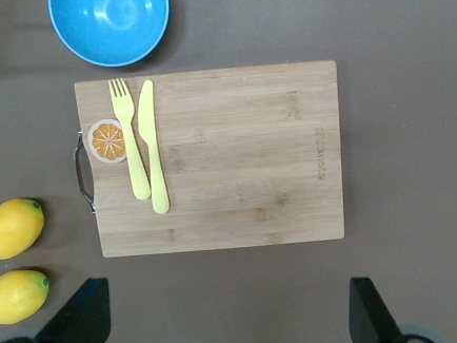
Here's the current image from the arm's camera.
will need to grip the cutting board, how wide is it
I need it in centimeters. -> About 32.3 cm.
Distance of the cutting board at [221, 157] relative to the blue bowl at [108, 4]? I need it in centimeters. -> About 23.2 cm.
